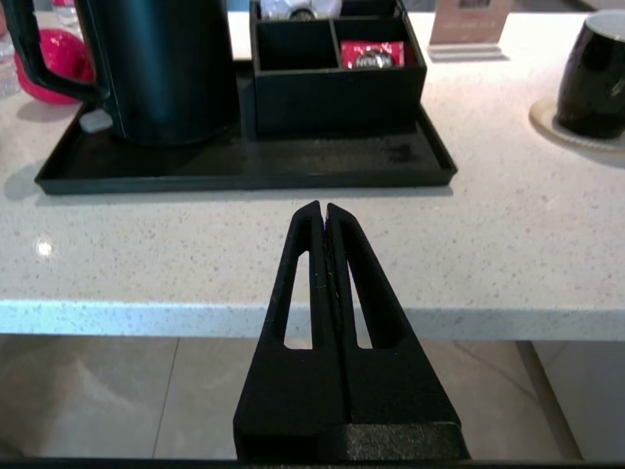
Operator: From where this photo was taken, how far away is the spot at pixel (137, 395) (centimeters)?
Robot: Around 109.2 centimeters.
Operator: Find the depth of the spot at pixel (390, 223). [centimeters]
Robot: Around 34.4 centimeters.
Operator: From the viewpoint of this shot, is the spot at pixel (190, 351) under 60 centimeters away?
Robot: No.
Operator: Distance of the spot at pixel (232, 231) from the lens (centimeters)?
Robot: Around 33.2 centimeters.
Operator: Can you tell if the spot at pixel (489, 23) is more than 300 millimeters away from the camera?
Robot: Yes.
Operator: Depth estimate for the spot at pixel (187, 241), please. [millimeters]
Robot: Around 322 millimeters.
